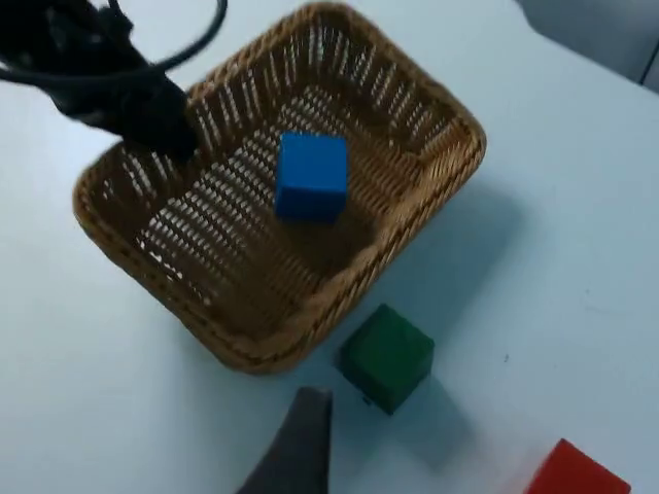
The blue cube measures 0.057 m across.
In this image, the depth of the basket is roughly 0.521 m.
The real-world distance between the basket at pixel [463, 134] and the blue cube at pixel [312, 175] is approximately 0.131 m.
